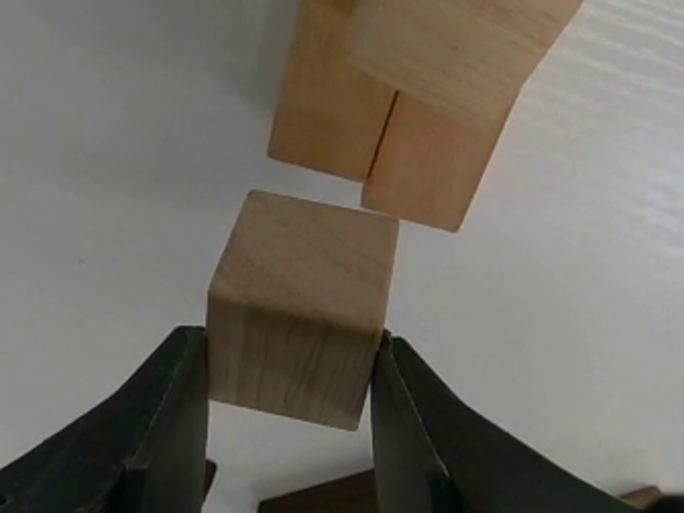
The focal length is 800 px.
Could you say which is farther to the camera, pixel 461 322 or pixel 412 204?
pixel 461 322

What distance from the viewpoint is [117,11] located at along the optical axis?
7.11 inches

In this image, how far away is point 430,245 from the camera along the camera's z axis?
0.212 m

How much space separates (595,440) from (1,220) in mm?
188

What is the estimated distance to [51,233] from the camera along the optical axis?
0.222 metres

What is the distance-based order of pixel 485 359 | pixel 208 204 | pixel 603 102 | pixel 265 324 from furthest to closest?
pixel 485 359 → pixel 208 204 → pixel 603 102 → pixel 265 324

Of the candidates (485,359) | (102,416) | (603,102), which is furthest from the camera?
(485,359)

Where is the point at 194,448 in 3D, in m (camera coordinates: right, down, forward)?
(-0.022, 0.029, 0.121)

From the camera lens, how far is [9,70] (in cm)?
19.3

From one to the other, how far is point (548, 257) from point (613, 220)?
1.9cm

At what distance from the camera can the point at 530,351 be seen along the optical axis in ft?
0.755

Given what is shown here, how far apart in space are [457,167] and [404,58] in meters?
0.051

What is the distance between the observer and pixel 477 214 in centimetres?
20.5

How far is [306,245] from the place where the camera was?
0.142 m

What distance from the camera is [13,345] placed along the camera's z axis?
251 millimetres

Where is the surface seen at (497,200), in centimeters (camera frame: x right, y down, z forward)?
(3.9, -1.4, 20.1)

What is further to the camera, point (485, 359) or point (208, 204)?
point (485, 359)

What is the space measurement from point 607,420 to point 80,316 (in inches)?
6.35

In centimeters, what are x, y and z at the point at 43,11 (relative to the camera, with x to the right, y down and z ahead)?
(-7.0, -5.8, 18.2)

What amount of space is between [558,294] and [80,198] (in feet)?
0.430

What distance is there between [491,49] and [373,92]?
44mm

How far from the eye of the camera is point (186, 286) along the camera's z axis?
22.9 centimetres

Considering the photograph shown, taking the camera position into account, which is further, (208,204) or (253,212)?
(208,204)
